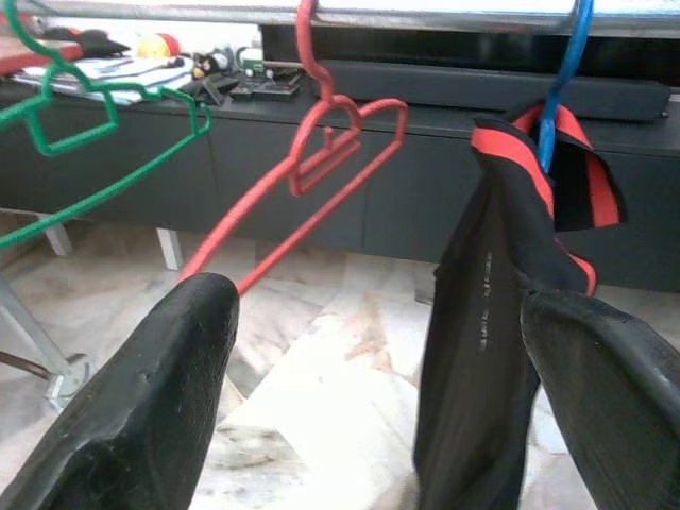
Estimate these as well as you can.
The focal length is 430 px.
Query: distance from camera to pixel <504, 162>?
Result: 24.1 cm
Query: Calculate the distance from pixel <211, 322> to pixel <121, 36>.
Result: 141.5 cm
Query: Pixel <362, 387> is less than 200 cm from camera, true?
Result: yes
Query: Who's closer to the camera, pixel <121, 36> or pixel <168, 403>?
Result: pixel <168, 403>
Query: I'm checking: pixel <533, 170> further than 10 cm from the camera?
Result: yes
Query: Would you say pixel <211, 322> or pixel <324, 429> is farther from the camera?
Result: pixel <324, 429>
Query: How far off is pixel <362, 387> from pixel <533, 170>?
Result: 86.0 cm
